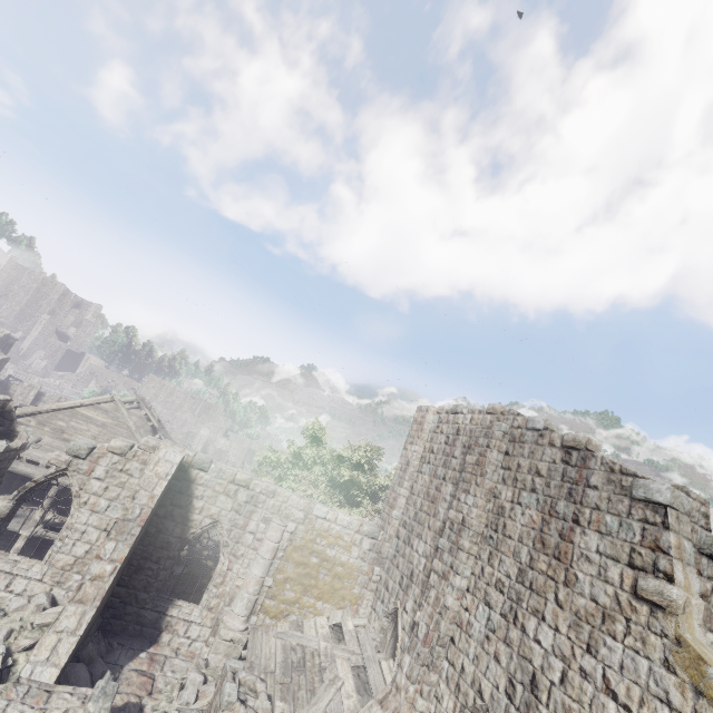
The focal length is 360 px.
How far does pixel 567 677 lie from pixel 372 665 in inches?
280

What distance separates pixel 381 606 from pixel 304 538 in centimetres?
401

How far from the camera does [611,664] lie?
7.00 m

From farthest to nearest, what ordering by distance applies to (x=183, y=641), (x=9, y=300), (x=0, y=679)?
(x=9, y=300) → (x=183, y=641) → (x=0, y=679)

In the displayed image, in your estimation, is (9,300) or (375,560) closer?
(375,560)

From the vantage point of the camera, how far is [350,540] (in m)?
15.1

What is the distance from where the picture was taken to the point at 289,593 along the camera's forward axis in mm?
13969

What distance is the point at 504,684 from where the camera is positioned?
28.2ft

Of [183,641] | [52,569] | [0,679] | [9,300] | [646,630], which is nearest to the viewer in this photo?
[646,630]

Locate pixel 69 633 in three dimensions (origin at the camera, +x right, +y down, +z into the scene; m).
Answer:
(-7.05, 6.80, 8.76)

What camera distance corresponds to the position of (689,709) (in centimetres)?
586

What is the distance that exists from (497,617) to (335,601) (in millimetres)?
7438

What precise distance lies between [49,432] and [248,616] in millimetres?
14618

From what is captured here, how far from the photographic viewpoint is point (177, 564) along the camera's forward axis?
722 inches

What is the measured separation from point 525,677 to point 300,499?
9.02 meters

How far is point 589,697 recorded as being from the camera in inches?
278

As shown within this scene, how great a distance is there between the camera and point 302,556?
14.3 m

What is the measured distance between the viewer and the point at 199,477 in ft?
44.1

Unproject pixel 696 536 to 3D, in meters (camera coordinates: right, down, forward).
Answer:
(7.40, 3.91, 7.75)

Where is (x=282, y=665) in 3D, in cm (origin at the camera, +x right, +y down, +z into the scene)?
(-242, 1011, 1166)

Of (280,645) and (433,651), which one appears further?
(280,645)

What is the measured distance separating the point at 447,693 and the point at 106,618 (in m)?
10.9

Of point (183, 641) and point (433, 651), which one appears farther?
point (183, 641)
